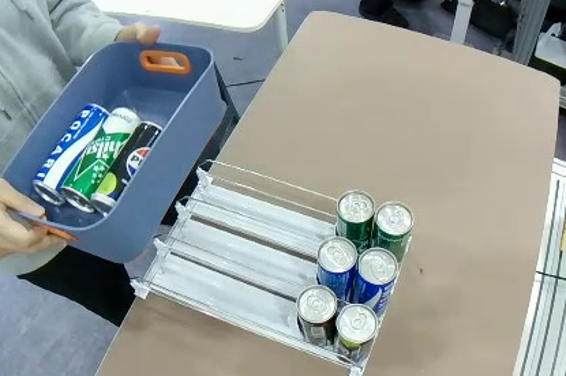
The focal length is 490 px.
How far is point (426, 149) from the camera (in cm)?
86.3
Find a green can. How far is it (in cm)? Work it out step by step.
Position in the image: (394, 218)
Edges: (374, 225), (411, 235)
Size in the image = √((411 − 374)² + (235 − 225)²) = 38 px
Actual size ≈ 5.2 cm
Distance = focal length × actual size / size in the image = 490 × 5.2 / 38 = 67.1 cm
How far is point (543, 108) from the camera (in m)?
0.907
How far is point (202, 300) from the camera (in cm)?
74.8
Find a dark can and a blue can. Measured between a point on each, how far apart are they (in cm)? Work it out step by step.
Dark can: at (318, 303), depth ≈ 61.3 cm
Blue can: at (336, 255), depth ≈ 62.2 cm
Offset across the image ≈ 6.4 cm
Depth offset = 62.2 − 61.3 = 0.9 cm
Straight-line distance = √(offset across the image² + depth offset²) = √(6.4² + 0.9²) = 6.5 cm
